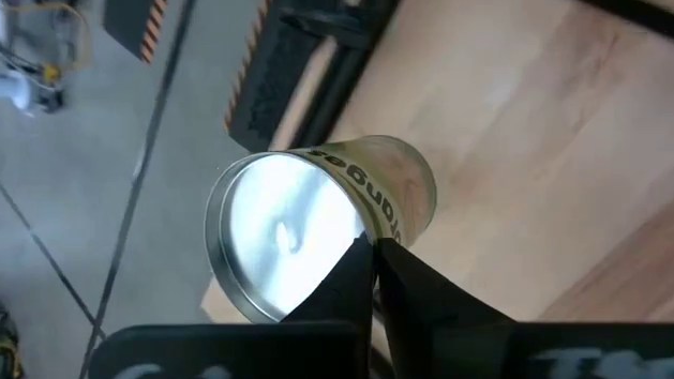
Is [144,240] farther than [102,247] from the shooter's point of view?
No

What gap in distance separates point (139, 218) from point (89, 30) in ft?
3.906

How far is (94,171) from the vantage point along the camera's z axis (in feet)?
7.347

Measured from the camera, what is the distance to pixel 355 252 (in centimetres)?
9.4

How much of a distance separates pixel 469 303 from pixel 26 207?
3799 mm

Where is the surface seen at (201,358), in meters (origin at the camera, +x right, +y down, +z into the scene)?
(-0.014, 0.018, 0.036)

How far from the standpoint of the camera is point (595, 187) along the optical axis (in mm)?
193

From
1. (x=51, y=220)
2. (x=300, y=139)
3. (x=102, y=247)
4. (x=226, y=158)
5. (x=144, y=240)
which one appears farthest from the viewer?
(x=51, y=220)

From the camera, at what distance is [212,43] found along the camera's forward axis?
62.19 inches

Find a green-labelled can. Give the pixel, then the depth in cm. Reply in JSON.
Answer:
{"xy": [316, 229], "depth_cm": 12.3}

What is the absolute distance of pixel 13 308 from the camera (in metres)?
3.149

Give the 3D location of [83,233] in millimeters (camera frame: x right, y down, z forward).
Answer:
(-1759, 309, 2404)

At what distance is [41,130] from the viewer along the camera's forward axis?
2.568 m

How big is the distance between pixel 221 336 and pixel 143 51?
2.227m

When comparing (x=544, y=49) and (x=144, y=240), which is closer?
(x=544, y=49)

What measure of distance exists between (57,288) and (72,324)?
31.4 centimetres

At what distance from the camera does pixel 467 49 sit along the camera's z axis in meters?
0.223

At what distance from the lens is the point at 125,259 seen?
2151mm
